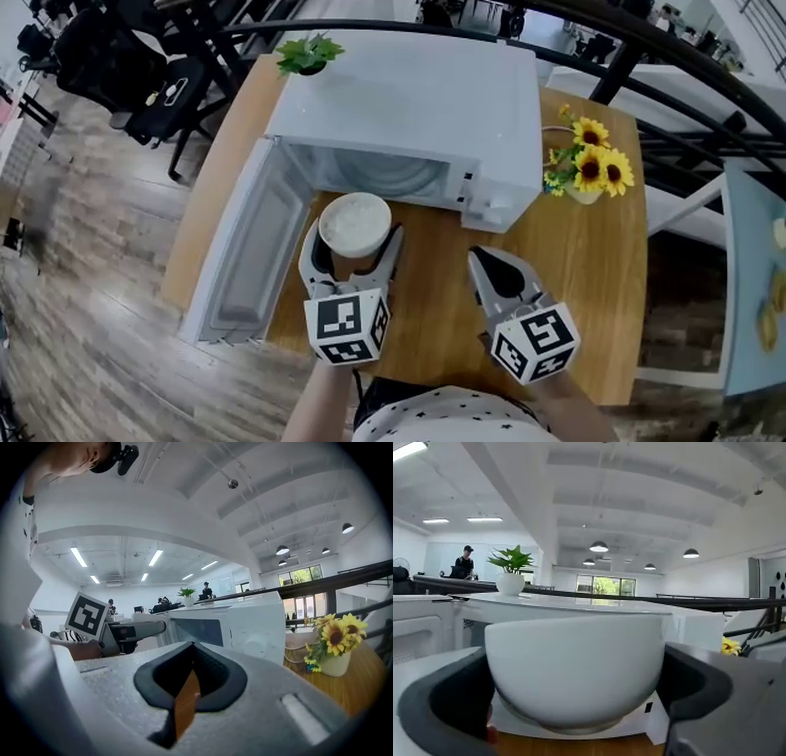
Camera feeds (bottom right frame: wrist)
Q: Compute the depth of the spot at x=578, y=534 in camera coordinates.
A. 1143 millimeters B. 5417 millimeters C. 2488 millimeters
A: B
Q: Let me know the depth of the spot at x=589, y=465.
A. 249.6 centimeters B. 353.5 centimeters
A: A
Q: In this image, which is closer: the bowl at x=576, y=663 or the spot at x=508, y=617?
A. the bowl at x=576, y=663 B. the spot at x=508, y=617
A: A
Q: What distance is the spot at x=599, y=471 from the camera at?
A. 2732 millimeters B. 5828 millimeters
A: A
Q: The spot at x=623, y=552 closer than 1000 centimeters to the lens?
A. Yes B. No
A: A
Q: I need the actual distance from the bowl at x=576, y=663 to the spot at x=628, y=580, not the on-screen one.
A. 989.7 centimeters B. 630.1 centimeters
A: B
